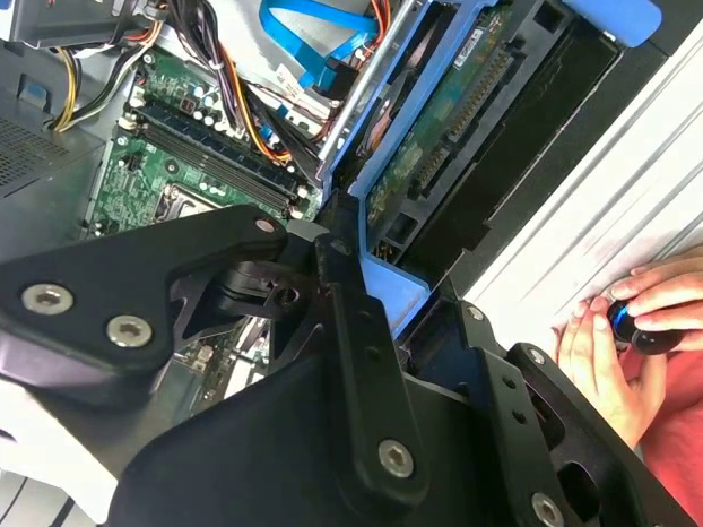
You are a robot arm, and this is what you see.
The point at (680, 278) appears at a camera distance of 385 millimetres.
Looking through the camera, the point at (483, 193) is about 124 millimetres away.
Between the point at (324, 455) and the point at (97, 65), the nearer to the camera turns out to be the point at (324, 455).
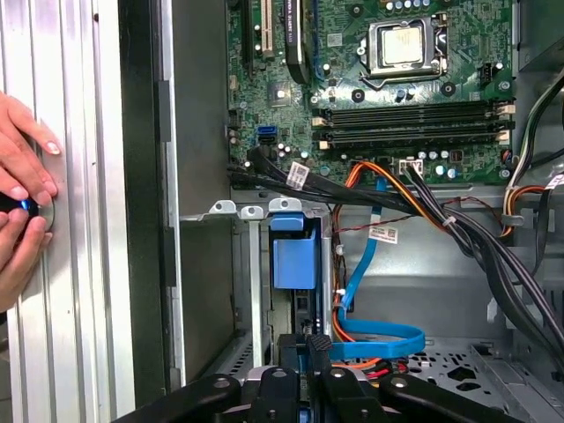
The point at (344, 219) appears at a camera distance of 326 millimetres.
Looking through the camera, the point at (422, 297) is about 325 millimetres away.
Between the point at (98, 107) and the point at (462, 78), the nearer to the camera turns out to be the point at (462, 78).
